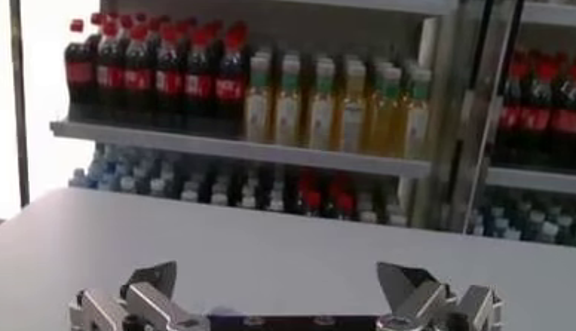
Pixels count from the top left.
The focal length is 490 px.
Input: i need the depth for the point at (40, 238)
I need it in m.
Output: Depth: 0.494m.
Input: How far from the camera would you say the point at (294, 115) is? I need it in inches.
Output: That's 44.1in.
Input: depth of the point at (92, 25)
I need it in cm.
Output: Roughly 114.6cm.
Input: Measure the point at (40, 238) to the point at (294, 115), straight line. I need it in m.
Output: Somewhere around 0.710m.
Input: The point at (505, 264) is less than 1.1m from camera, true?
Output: yes
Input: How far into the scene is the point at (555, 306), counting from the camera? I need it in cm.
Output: I'd estimate 49.3cm.
